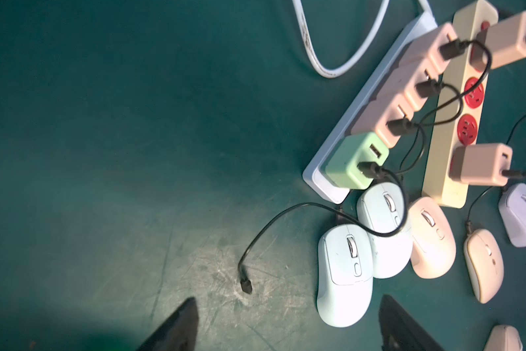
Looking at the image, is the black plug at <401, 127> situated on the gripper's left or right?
right
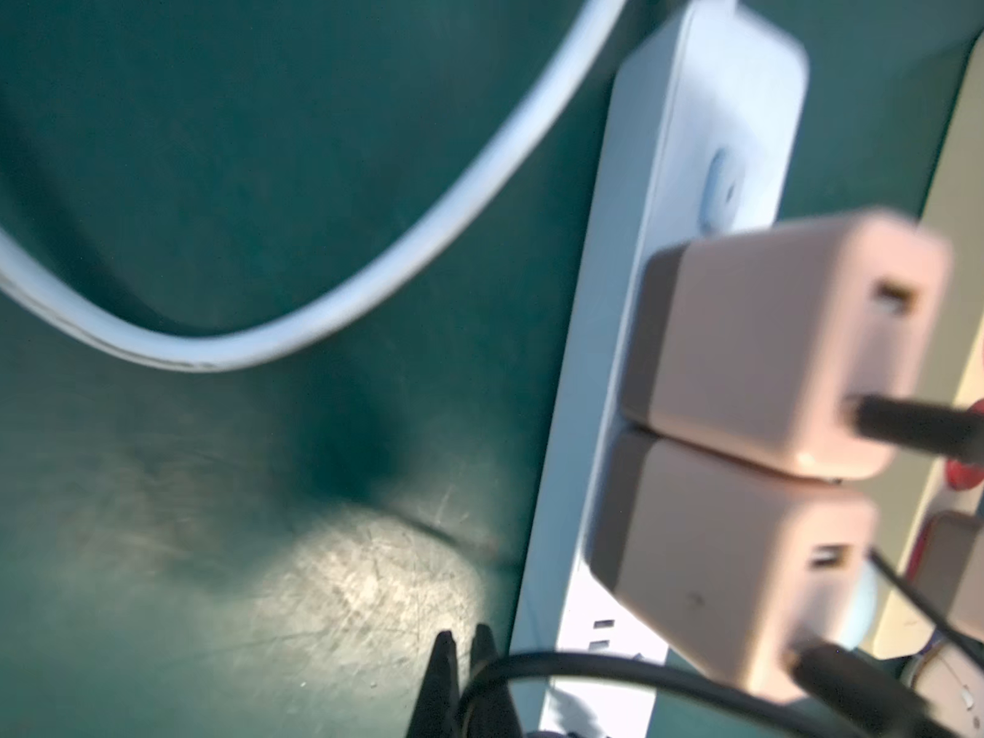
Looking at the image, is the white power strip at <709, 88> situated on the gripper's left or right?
right
